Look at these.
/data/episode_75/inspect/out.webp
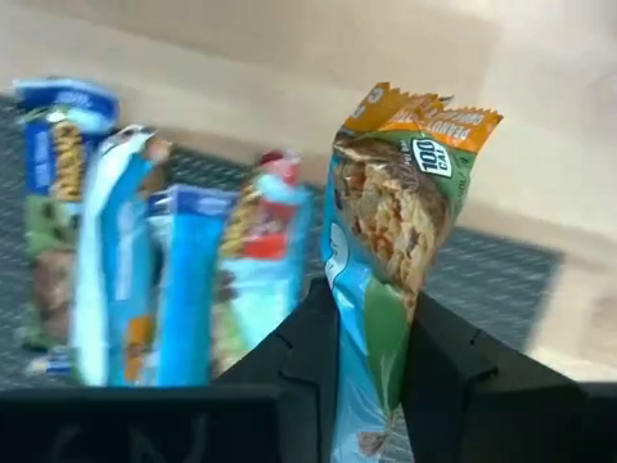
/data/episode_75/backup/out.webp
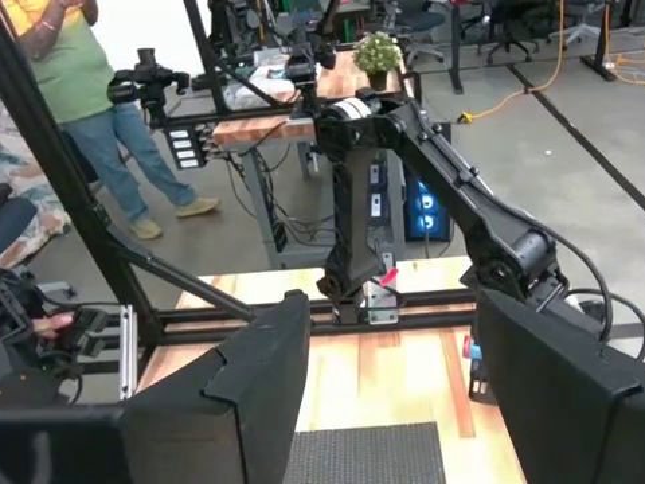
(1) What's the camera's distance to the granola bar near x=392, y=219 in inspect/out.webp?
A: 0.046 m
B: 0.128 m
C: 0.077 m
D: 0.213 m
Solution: C
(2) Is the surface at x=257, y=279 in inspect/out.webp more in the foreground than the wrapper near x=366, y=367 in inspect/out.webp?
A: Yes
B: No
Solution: B
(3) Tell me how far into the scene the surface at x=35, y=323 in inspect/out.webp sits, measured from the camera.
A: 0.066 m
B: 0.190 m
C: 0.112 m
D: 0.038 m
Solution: B
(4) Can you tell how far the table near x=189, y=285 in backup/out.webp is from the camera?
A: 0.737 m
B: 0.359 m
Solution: A
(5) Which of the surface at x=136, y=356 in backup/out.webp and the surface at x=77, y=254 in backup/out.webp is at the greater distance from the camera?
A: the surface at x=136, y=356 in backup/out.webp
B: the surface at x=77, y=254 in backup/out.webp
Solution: B
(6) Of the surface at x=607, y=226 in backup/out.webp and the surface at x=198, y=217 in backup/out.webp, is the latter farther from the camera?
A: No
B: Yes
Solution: B
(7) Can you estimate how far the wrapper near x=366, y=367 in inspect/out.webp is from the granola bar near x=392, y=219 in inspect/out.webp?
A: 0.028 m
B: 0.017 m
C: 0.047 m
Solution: A
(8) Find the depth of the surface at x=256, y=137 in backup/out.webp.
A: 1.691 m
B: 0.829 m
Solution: A
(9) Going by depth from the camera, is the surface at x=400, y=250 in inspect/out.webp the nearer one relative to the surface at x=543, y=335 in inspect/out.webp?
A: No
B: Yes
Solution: B
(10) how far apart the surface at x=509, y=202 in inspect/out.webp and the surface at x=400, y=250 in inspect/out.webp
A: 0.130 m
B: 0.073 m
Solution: A
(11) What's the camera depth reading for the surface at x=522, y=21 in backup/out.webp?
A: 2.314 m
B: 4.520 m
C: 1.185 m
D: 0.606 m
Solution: B
